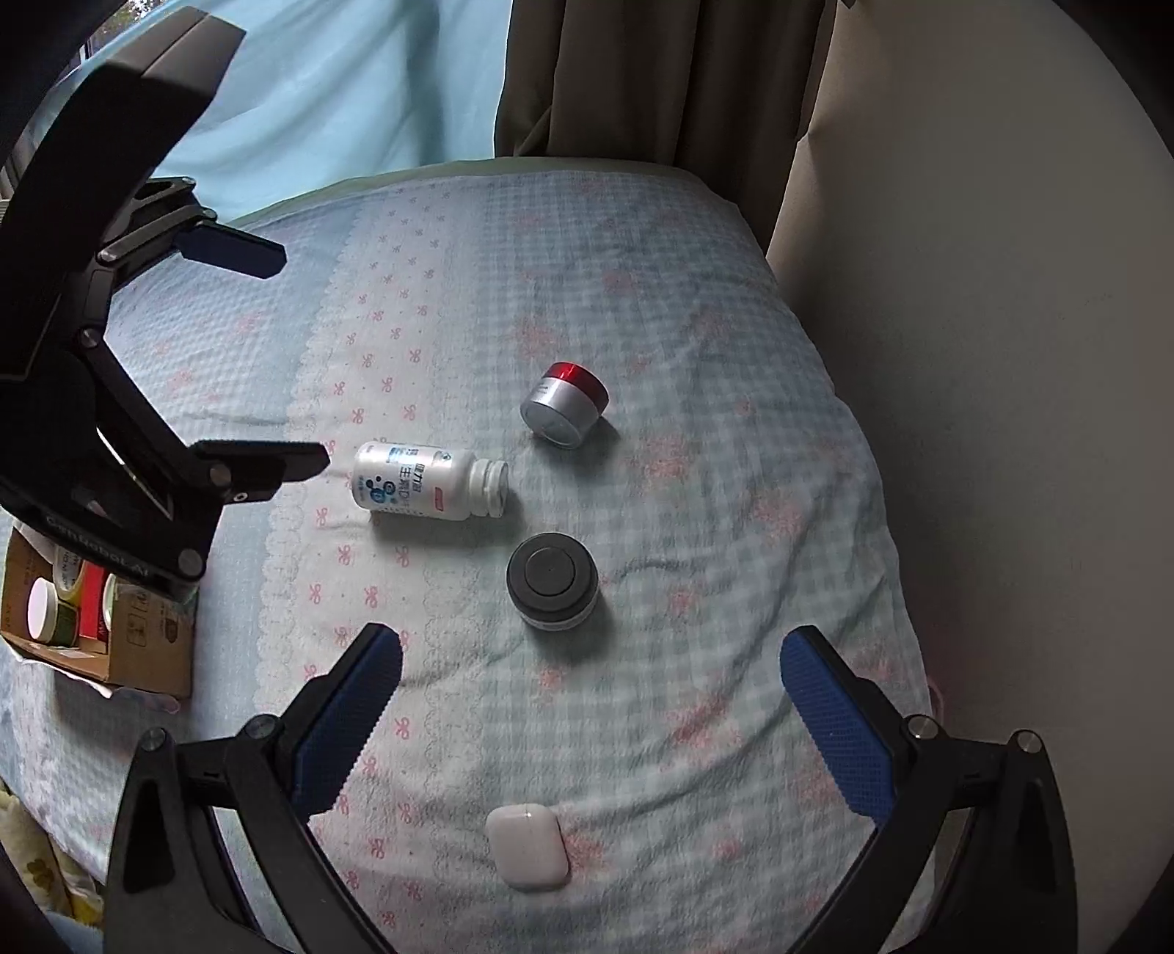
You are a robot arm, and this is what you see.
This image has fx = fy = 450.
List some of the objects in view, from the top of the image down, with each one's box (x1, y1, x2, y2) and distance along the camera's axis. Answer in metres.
1. silver jar with red lid: [519, 362, 609, 449]; 0.302 m
2. white pill bottle: [351, 442, 508, 521]; 0.277 m

